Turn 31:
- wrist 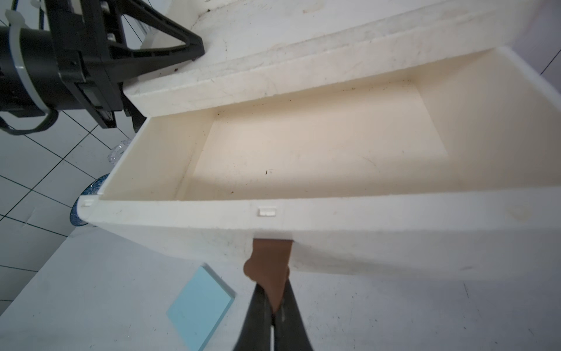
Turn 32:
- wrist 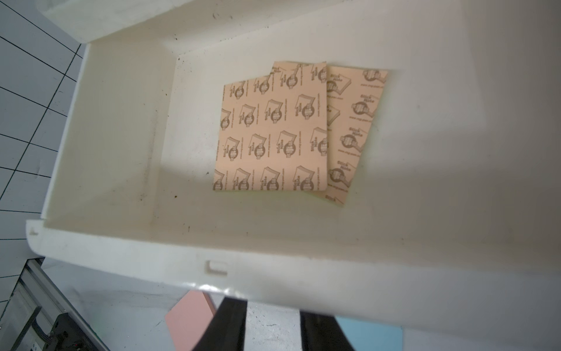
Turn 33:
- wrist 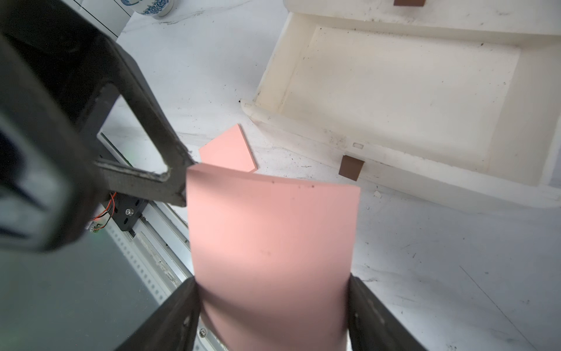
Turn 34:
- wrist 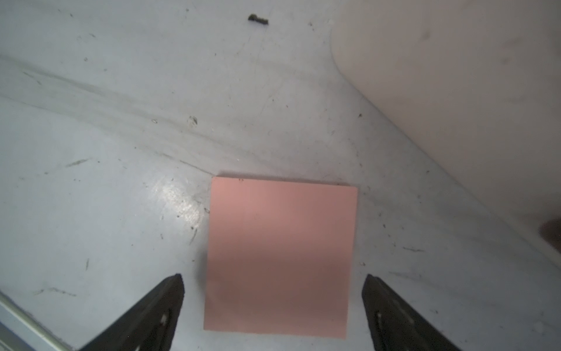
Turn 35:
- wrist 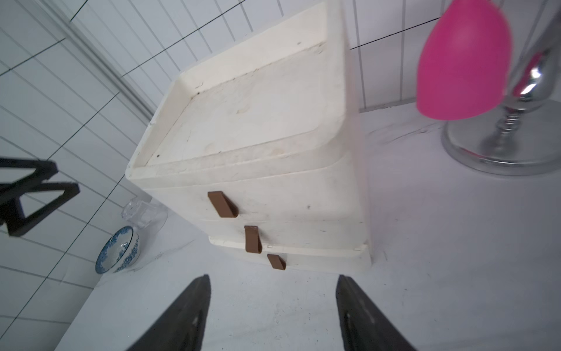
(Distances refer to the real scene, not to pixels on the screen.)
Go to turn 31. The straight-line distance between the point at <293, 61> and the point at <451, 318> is 30.1 cm.
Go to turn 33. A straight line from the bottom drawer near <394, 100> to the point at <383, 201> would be 11.9 cm long.
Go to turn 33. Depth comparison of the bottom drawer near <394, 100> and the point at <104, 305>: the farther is the point at <104, 305>.
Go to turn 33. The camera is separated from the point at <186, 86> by 36.6 cm.
